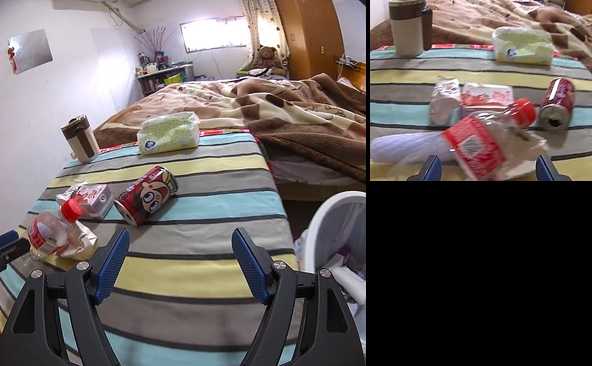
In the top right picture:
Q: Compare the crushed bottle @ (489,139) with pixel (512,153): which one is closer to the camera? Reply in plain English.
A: Of the crushed bottle @ (489,139) and pixel (512,153), the shallower in depth is the crushed bottle @ (489,139).
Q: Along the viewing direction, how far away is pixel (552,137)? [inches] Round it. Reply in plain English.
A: From the lens, pixel (552,137) is about 9 in away.
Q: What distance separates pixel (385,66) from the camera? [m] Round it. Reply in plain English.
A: The distance between the lens and pixel (385,66) is 0.36 m.
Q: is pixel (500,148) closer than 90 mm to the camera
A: no
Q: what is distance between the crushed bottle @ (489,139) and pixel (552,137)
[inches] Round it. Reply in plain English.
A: The actual distance between the crushed bottle @ (489,139) and pixel (552,137) is close to 5 in.
